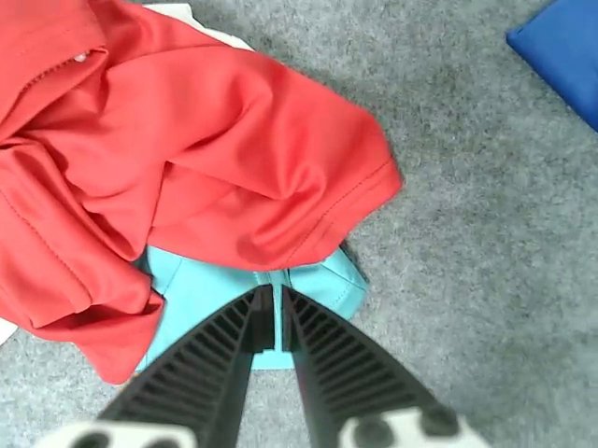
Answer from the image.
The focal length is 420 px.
How far does the camera sit from the spot at pixel (354, 302)?
Options: 5.7 centimetres | 51.5 centimetres | 24.7 centimetres | 11.9 centimetres
Answer: 24.7 centimetres
Quick one: depth of the spot at pixel (291, 417)?
Options: 14.6 centimetres | 27.0 centimetres
Answer: 27.0 centimetres
What distance separates the spot at pixel (241, 50) from the camera?
Options: 29.6 centimetres | 20.7 centimetres
Answer: 20.7 centimetres
What distance separates the spot at pixel (456, 346) from the camera?
Options: 25.6 centimetres | 39.1 centimetres
Answer: 25.6 centimetres
So how far is the spot at pixel (241, 50) from the spot at pixel (456, 346)?
Options: 195.2 centimetres | 92.4 centimetres | 20.7 centimetres | 43.7 centimetres
Answer: 20.7 centimetres
